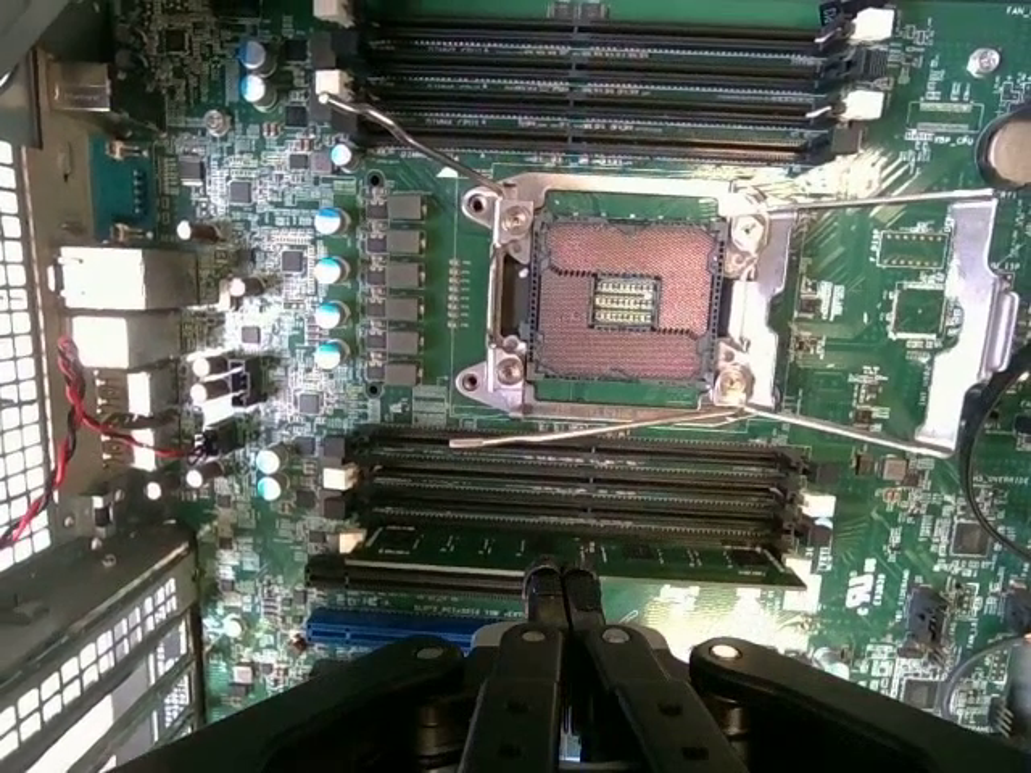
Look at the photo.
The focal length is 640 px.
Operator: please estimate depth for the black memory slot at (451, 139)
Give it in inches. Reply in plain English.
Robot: The black memory slot at (451, 139) has a depth from the camera of 7.5 in.
